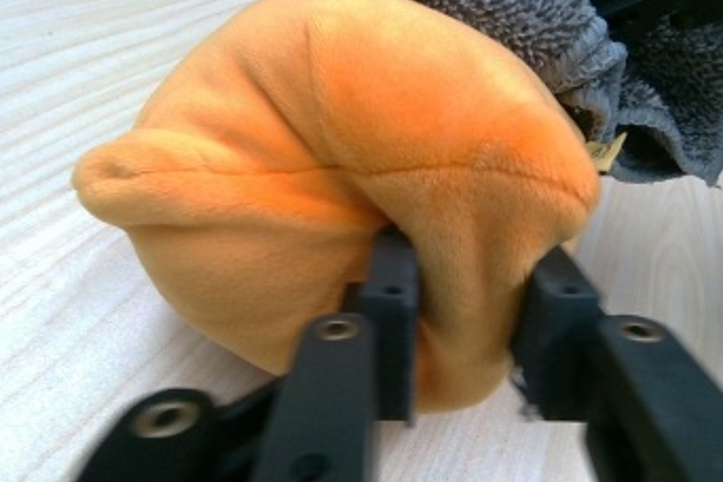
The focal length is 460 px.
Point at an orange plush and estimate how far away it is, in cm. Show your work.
Position in the image: (335, 161)
Opposite edges: (158, 91), (522, 278)
Apparent size = √((522 − 158)² + (278 − 91)²) = 409 px
True size ≈ 8.0 cm
Distance = focal length × true size ÷ apparent size = 460 × 8.0 ÷ 409 = 9.0 cm
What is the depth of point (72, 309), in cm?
13.8
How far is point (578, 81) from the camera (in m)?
0.12
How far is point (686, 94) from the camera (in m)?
0.15
